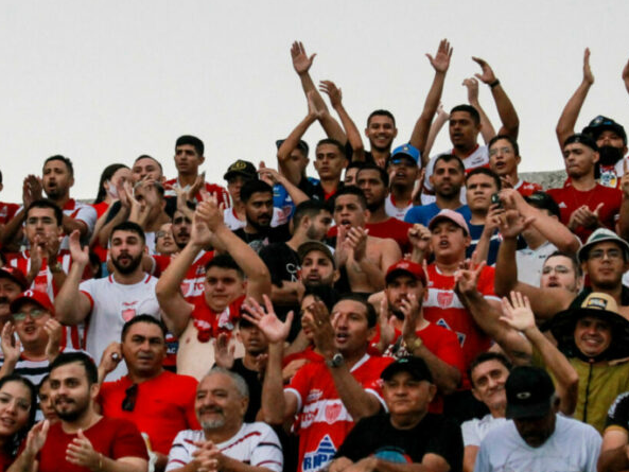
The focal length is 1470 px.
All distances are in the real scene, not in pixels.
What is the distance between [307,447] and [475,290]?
1569 mm

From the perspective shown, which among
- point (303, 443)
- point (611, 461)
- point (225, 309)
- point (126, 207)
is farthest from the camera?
point (126, 207)

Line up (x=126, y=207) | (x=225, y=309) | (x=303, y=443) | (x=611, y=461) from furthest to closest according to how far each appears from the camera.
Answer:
(x=126, y=207), (x=225, y=309), (x=303, y=443), (x=611, y=461)

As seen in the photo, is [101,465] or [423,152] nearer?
[101,465]

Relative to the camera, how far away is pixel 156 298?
36.2 ft

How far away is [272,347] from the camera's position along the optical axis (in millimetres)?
9012

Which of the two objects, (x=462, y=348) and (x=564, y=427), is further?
(x=462, y=348)

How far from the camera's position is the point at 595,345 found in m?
8.80

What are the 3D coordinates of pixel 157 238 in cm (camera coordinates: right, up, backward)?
(-140, -2, -1318)

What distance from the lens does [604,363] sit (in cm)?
879

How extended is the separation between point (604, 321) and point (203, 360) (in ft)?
10.0

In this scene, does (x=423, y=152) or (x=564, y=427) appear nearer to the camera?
(x=564, y=427)

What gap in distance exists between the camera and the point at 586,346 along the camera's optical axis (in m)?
8.81

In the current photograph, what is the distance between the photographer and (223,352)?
9570 mm

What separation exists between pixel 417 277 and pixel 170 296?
6.44 ft

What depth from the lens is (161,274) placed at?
11.5m

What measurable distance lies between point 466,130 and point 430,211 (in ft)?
6.16

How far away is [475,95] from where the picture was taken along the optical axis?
1546 centimetres

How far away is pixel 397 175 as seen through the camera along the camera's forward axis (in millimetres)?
13318

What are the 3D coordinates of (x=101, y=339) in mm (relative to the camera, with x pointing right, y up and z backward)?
(-1614, -787, -11140)

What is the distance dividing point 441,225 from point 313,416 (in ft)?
7.88

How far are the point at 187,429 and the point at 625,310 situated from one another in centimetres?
293

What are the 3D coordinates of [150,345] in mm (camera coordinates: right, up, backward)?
(-1095, -728, -9804)
